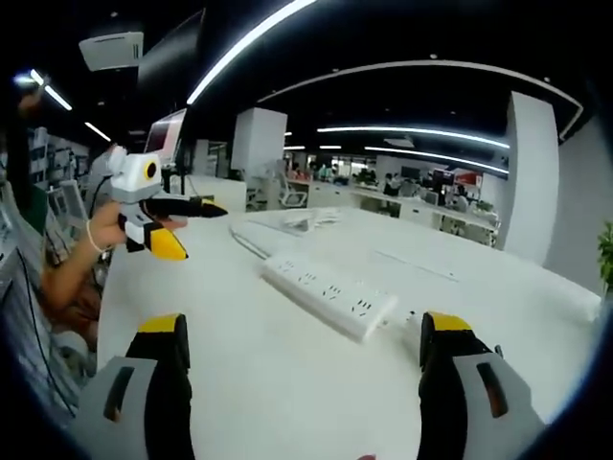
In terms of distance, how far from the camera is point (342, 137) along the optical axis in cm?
507.6

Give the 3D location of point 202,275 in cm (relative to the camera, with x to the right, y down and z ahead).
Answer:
(-17.2, 7.7, 30.6)

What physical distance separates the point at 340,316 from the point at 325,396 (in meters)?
0.100

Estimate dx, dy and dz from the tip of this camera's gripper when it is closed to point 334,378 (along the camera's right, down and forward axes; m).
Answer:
(0.017, 0.085, 0.026)

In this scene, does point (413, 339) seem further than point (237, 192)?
No

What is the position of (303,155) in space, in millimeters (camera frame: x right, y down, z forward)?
(-42, -2041, 5330)

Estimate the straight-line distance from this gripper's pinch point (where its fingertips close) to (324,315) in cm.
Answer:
12.1

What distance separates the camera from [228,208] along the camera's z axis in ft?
7.077

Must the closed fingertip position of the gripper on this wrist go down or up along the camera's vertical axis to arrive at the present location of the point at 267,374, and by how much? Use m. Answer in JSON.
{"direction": "down", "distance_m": 0.082}

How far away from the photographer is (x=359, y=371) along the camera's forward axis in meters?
0.160

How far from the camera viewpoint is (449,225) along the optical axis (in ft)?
7.422

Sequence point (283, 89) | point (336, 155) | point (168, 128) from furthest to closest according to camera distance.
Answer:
point (336, 155)
point (283, 89)
point (168, 128)

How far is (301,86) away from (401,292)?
4310mm

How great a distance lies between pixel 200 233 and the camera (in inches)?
19.77

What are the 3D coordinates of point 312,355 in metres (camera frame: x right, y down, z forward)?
(0.008, 0.129, 0.181)

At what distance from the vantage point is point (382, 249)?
514mm

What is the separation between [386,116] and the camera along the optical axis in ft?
13.106

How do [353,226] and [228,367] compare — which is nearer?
[228,367]

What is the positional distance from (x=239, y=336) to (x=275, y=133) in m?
5.096

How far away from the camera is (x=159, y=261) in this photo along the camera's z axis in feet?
1.053

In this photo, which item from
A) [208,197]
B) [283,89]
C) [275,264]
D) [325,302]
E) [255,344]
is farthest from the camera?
[283,89]

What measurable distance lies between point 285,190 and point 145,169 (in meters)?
3.343

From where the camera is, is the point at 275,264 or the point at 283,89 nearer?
the point at 275,264

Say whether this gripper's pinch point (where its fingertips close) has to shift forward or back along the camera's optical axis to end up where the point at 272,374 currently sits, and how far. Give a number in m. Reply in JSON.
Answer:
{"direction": "forward", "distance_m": 0.027}

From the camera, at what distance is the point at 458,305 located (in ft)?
0.859

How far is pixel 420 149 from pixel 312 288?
5.520m

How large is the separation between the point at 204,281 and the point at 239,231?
26.8cm
